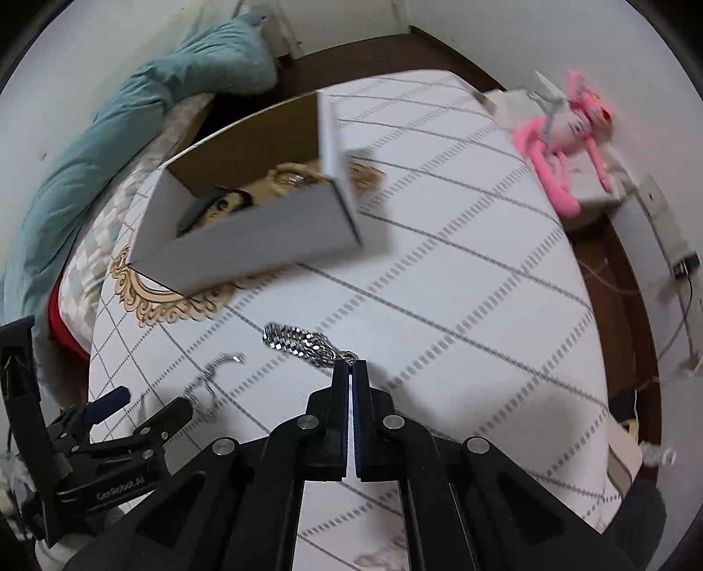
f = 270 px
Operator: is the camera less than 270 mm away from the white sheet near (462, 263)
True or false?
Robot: True.
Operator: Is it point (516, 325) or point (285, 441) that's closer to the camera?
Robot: point (285, 441)
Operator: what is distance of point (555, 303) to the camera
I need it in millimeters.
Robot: 141
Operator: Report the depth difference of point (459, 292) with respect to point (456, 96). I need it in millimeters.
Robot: -68
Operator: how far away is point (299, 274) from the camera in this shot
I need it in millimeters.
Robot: 199
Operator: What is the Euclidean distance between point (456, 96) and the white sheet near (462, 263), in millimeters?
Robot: 227
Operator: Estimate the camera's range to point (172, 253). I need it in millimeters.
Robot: 162
